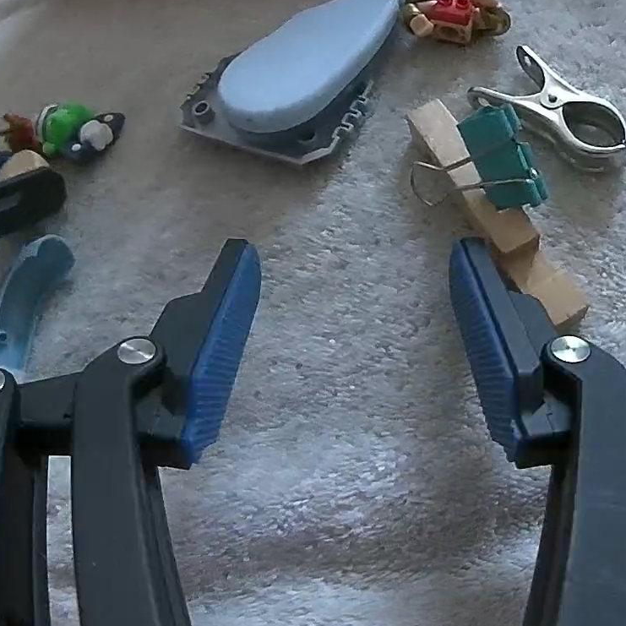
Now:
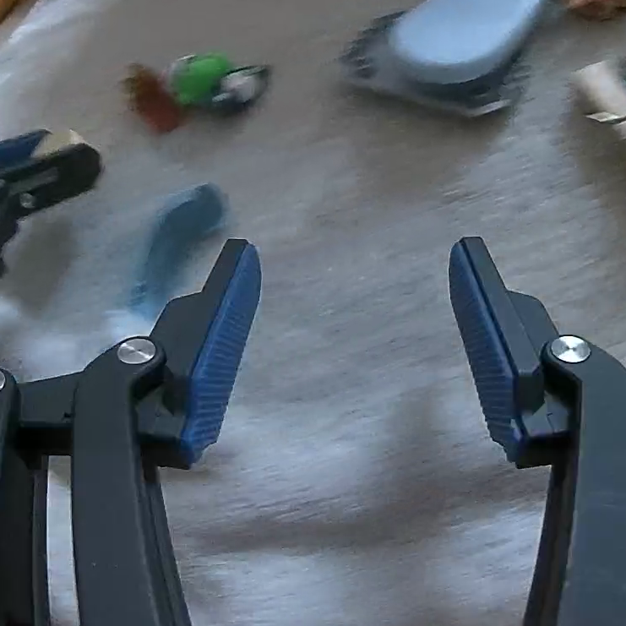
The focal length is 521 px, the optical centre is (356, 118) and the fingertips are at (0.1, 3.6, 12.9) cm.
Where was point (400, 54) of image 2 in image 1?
[228, 99]
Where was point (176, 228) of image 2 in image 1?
[30, 279]
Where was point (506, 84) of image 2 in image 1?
[336, 127]
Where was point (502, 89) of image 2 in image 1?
[330, 133]
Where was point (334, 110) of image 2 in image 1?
[172, 159]
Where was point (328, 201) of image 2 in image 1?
[158, 254]
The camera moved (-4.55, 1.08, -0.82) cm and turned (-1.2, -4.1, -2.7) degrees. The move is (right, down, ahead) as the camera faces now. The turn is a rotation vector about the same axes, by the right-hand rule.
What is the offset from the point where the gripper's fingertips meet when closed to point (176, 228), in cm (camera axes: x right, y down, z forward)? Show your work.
Same point in image 1: (30, 279)
Lens distortion: too large to triangulate
Estimated depth ≈ 16.5 cm
Right of the camera ≈ -6.0 cm
Down from the camera ≈ 3.7 cm
From the fingertips = (right, down, depth) - fingertips = (-6.0, 3.7, 16.5) - (0.1, 3.6, 12.9) = (-6.1, 0.1, 3.6) cm
Would closing now pinch that exact spot? no
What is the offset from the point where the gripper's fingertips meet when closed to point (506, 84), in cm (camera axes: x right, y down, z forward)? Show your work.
Same point in image 1: (336, 127)
Lens distortion: small
Corrected for the turn = (336, 127) rotated by (1.2, 4.1, 2.7) degrees = (373, 116)
Parallax in x = 373 - 506 = -133 px
Pixels from centre = 373 - 356 = 17 px
Depth = (focal length · move right - pixels from centre · move ahead) / parallax = (521 · (-4.55) - 17 · (-0.82)) / (-133) = (-2370.55 - (-13.94)) / (-133) = -2356.61 / (-133) = 17.7 cm
Right of the camera ≈ 5.3 cm
Down from the camera ≈ -1.2 cm
From the fingertips = (right, down, depth) - fingertips = (5.3, -1.2, 17.7) - (0.1, 3.6, 12.9) = (5.2, -4.8, 4.8) cm
Would closing now pinch that exact spot? no
